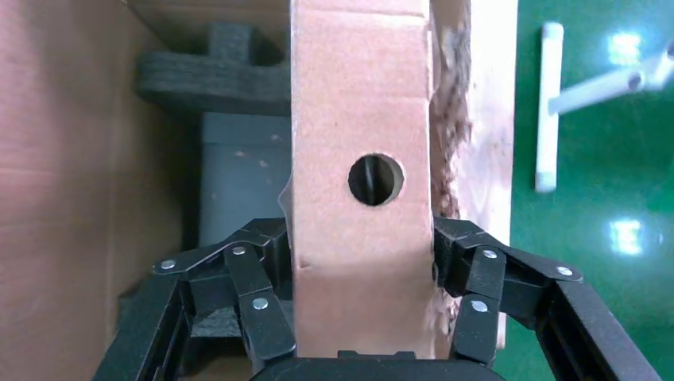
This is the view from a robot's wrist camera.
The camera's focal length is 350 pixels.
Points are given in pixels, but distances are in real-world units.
* **distance the spot at pixel (252, 136) to the spot at pixel (273, 150):** 0.029 m
* **the spot at pixel (258, 140) depth (from camera):** 0.418 m
* **camera depth of the spot at pixel (273, 150):** 0.421 m
* **the spot at pixel (252, 136) z-depth:** 0.416 m
